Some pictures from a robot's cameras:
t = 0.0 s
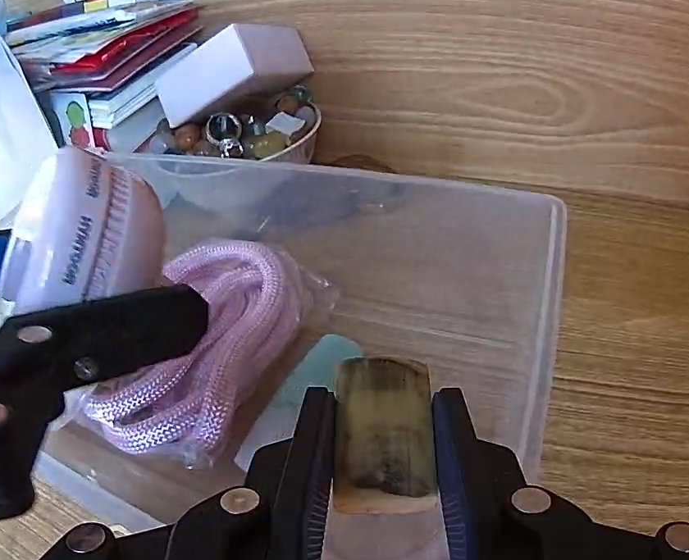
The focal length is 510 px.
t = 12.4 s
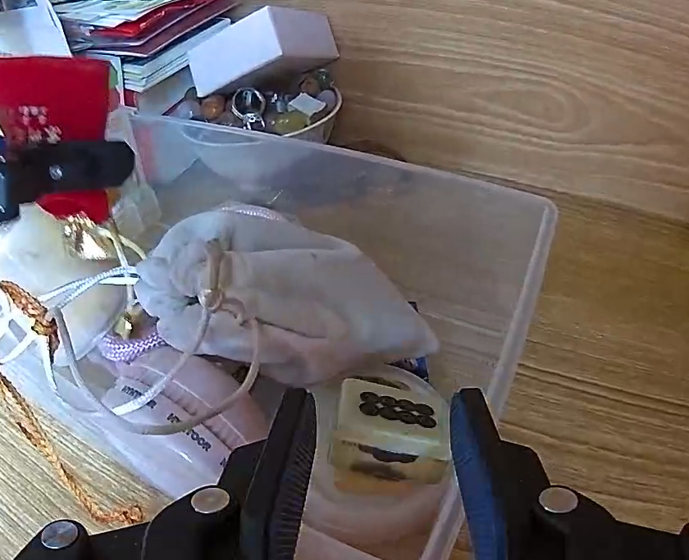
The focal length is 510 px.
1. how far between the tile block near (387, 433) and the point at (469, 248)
11.4 centimeters.
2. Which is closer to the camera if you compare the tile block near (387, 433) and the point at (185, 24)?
The tile block near (387, 433).
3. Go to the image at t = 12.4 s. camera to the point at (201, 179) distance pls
30.0 centimeters.
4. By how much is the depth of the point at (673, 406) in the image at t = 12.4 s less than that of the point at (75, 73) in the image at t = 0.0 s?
4.1 centimeters.
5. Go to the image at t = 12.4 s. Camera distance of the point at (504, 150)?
32.6 centimeters.
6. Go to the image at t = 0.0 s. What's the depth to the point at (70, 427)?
21.4 centimeters.
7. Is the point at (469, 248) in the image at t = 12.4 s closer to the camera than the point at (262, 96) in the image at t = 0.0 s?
Yes.
